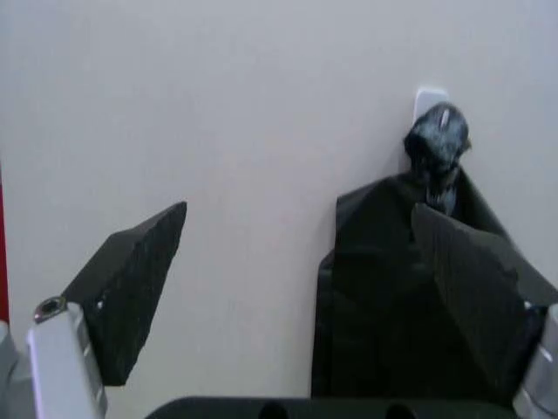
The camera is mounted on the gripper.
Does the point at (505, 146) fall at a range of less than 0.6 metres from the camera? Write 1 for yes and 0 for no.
1
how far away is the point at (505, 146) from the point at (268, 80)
approximately 0.365 metres
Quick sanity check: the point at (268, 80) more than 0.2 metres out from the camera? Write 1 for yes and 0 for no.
1
